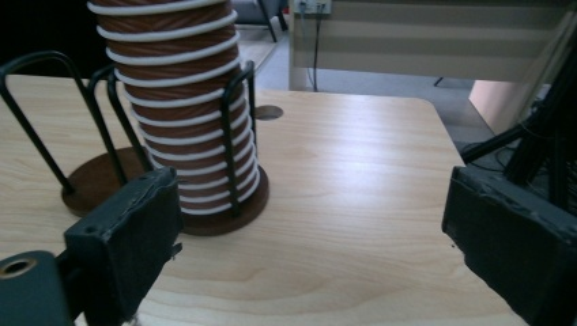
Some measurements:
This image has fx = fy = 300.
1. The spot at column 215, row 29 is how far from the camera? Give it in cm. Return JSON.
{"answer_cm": 18.1}
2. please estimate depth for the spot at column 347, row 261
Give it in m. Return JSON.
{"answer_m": 0.234}
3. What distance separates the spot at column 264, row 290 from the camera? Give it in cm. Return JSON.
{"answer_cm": 21.4}
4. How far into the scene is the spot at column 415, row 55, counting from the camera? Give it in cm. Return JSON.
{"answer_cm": 143.2}
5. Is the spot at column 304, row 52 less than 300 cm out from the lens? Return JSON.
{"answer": true}
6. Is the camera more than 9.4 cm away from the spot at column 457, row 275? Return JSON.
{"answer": true}
